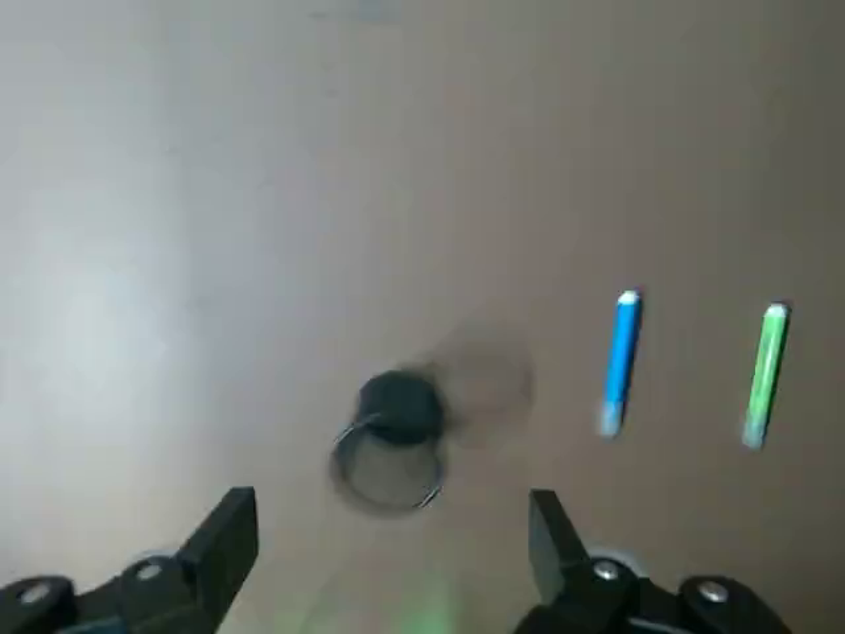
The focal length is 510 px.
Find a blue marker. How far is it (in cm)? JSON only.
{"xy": [618, 362], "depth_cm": 43.6}
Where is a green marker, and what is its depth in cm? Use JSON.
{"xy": [763, 375], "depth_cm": 43.2}
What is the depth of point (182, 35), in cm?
37.9
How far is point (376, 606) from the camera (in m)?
0.528
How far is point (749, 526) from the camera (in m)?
0.477
